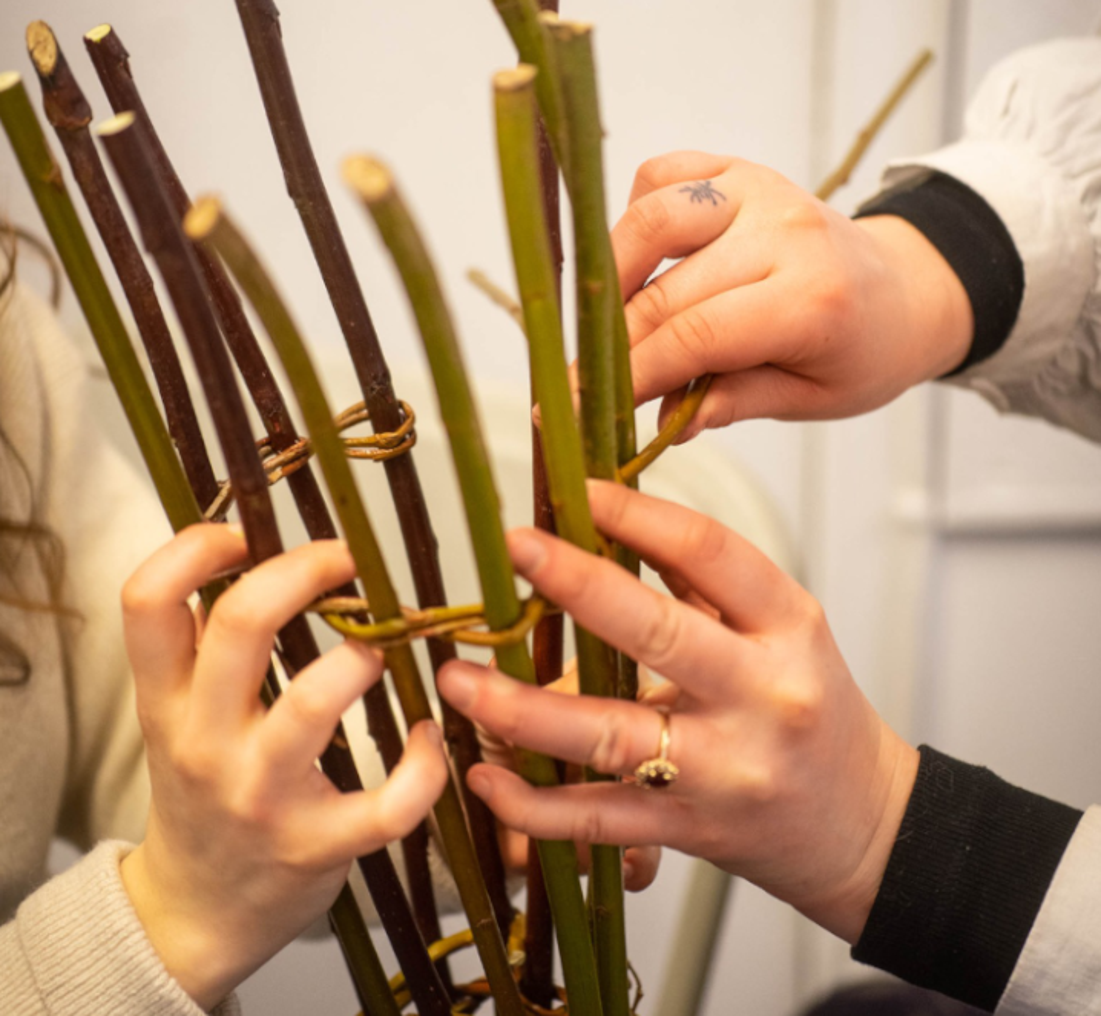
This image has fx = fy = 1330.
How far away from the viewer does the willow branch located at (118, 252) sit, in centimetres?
About 43.8 cm.
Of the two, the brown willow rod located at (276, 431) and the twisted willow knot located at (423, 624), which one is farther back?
The brown willow rod.
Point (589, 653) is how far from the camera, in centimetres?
About 45.7 cm.
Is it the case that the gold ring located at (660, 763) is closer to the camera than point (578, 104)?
No.
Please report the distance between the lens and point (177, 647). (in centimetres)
About 43.4 cm.
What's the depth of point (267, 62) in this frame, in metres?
About 0.453 m.
